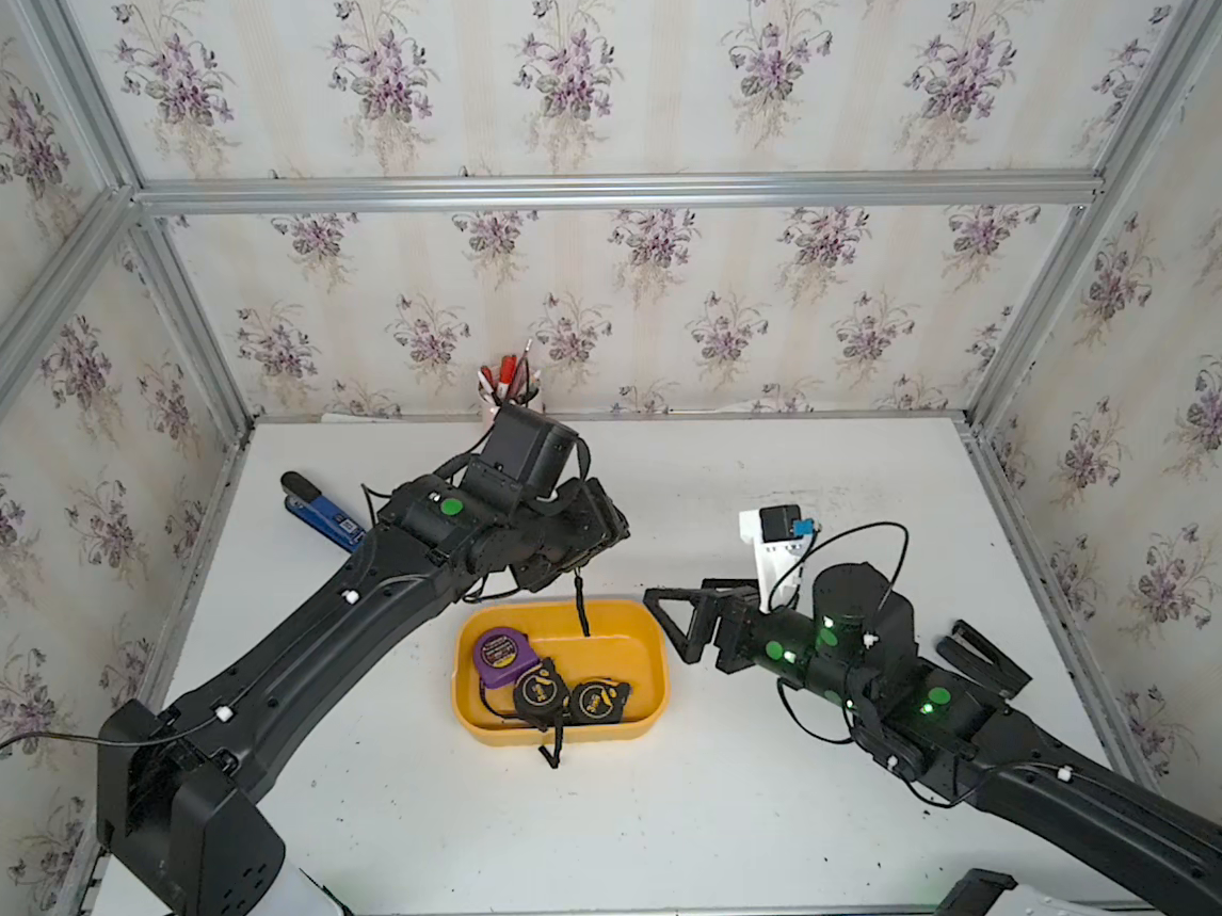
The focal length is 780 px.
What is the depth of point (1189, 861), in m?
0.449
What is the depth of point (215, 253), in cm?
104.3
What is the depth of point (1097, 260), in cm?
101.7
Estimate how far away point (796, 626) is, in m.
0.653
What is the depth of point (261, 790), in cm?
44.6
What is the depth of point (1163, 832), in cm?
46.2
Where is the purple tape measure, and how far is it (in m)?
(499, 653), 0.934 m
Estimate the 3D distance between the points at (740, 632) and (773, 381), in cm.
67.6
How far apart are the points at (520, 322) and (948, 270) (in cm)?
60.8
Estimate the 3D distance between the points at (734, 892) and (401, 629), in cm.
51.0
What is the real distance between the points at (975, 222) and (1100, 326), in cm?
21.1
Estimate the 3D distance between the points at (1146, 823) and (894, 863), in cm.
39.7
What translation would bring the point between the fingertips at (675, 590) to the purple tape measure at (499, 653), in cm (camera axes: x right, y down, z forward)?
-19.0, 9.9, 18.4
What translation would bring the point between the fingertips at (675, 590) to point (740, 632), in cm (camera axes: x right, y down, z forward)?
4.4, 2.4, -9.6
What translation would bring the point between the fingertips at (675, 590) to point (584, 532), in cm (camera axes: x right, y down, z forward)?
-8.7, -5.9, -6.1
